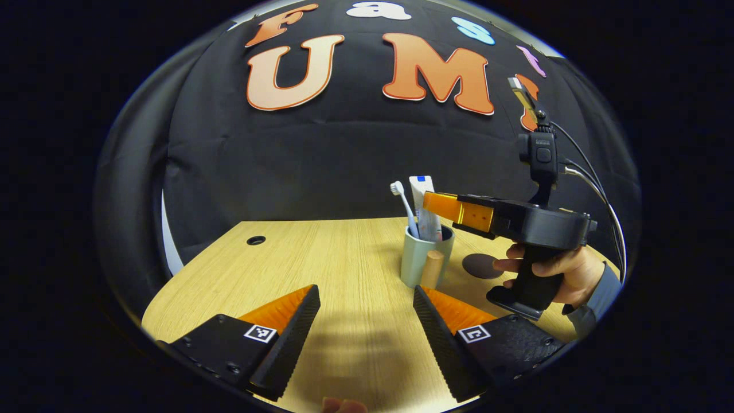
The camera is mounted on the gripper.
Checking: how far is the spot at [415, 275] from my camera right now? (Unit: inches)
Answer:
10.8
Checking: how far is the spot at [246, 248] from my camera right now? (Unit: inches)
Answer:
16.2
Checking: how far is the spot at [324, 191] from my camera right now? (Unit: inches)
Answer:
21.4
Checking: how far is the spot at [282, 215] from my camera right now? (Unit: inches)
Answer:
22.7
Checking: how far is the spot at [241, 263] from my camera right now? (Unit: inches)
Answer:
13.6
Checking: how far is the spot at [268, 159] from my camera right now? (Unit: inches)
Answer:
18.9
